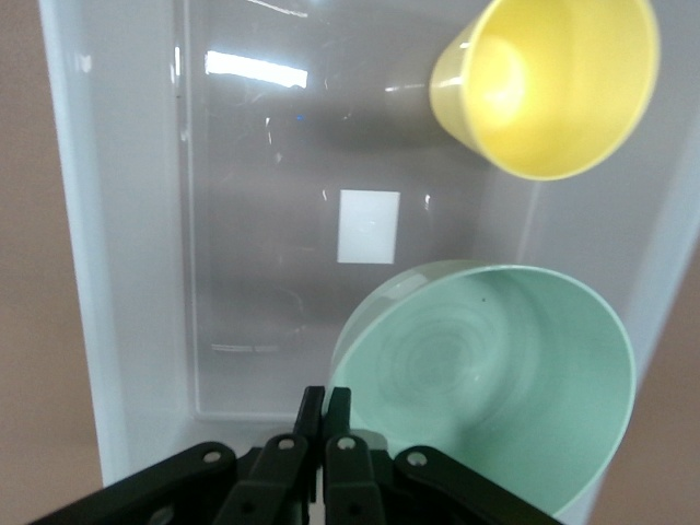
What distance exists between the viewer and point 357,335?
143mm

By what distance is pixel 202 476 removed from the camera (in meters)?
0.103

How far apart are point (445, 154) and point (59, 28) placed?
0.189 m

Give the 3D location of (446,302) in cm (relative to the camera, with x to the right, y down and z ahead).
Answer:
(4.1, 1.5, 18.7)

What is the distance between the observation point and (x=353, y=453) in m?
0.114

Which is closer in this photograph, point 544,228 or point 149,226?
point 149,226

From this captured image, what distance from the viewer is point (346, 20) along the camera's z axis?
221mm

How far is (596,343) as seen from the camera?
164mm

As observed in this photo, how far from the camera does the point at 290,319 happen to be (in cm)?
27.7

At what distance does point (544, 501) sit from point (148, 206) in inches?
9.53

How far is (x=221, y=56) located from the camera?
0.721 ft

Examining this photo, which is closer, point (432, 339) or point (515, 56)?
point (432, 339)

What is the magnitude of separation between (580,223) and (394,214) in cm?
12.4

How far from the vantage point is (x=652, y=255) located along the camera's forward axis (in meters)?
0.289

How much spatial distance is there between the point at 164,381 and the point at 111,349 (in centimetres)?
8.5

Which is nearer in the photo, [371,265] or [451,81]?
[451,81]

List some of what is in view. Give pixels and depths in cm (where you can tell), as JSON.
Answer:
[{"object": "yellow cup", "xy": [547, 82], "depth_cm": 22.1}, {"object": "pale mint-green bowl", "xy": [493, 384], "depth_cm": 20.2}, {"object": "small white label", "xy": [368, 226], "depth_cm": 26.1}, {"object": "clear plastic bin", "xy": [131, 272]}]

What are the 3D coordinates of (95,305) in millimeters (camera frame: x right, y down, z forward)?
(-101, 15, 165)
